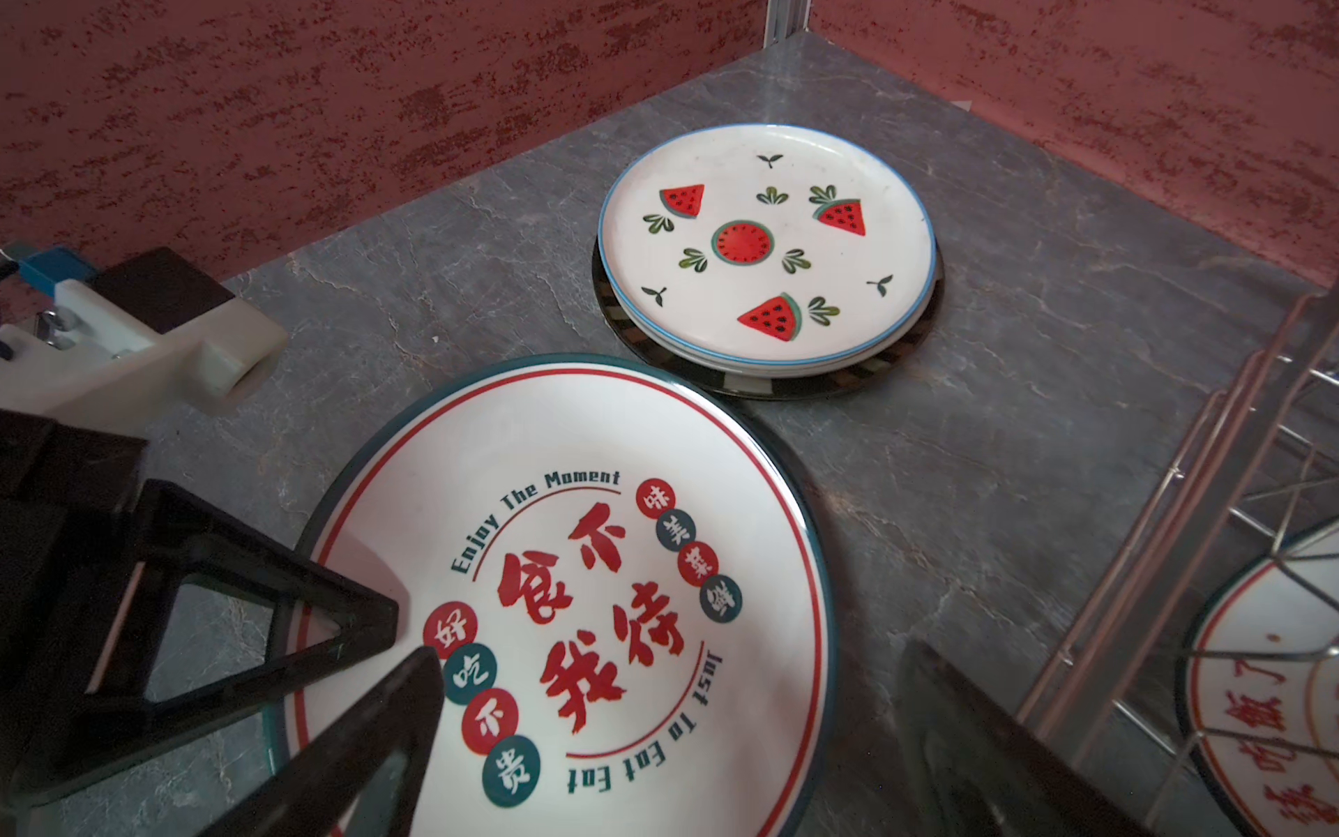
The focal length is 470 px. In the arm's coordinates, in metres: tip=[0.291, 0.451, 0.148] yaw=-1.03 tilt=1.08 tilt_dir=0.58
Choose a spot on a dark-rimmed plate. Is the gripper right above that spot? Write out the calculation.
Dark-rimmed plate: pixel (758, 386)
Going straight down, the gripper lands at: (678, 717)
Gap right in the picture ≈ 0.049 m
Gap up in the picture ≈ 0.141 m
Picture right, in the arm's axes = (cos(yaw), sin(yaw)) = (cos(-1.03), sin(-1.03)) = (0.515, -0.857)
Picture up, in the arm's axes = (-sin(yaw), cos(yaw)) = (0.857, 0.515)
Move = gap right × picture right + gap up × picture up = 0.049 × (0.515, -0.857) + 0.141 × (0.857, 0.515) = (0.146, 0.031) m
Goal = tip + move = (0.291, 0.451) + (0.146, 0.031) = (0.437, 0.482) m
Distance to move = √(0.146² + 0.031²) = 0.149 m
Lined up (within 0.02 m)? 0.149 ≥ 0.02, so no
